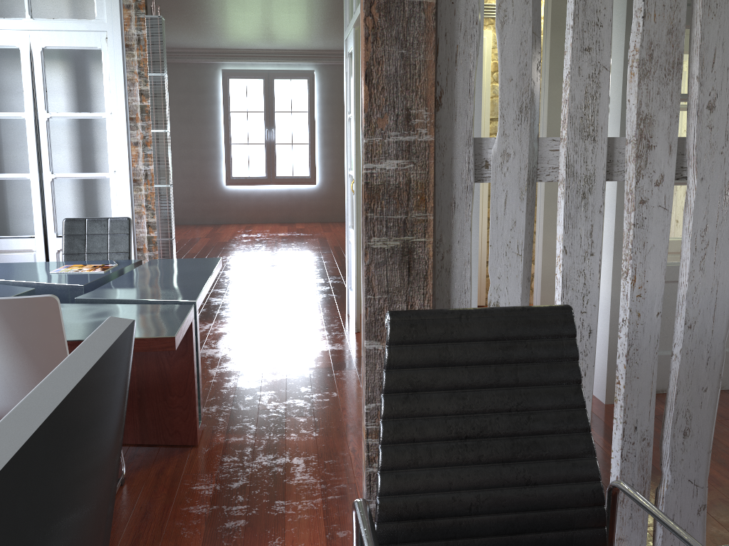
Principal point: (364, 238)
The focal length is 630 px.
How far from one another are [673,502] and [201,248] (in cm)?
739

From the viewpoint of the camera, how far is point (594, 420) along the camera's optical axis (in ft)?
10.4

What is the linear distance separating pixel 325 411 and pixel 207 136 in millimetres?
8509

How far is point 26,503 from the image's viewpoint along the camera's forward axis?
35 centimetres

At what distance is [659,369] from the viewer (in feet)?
11.4

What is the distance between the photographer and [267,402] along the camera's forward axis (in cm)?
342

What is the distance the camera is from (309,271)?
273 inches

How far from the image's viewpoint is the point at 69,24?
4.40 m

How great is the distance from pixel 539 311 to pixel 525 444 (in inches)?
11.2

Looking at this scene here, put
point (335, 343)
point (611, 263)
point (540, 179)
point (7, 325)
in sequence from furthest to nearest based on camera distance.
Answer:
1. point (335, 343)
2. point (611, 263)
3. point (7, 325)
4. point (540, 179)

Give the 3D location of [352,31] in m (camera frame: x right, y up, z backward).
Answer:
(-0.08, 1.44, -4.38)

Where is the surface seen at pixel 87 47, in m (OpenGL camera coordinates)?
(-1.96, 1.35, -4.45)

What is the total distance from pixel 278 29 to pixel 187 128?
293 cm

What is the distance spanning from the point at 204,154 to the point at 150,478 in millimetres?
8930

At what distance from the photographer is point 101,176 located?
4585 mm

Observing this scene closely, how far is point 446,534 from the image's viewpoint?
1310mm

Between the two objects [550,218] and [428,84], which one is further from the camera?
[550,218]

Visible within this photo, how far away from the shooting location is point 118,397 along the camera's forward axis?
53cm

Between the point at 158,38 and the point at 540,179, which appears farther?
the point at 158,38

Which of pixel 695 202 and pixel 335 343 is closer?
pixel 695 202

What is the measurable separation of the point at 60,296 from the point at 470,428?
2.71 metres

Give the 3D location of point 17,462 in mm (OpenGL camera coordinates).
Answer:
(-187, -121, -339)

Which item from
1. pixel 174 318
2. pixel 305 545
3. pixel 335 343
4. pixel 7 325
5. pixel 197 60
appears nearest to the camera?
pixel 7 325
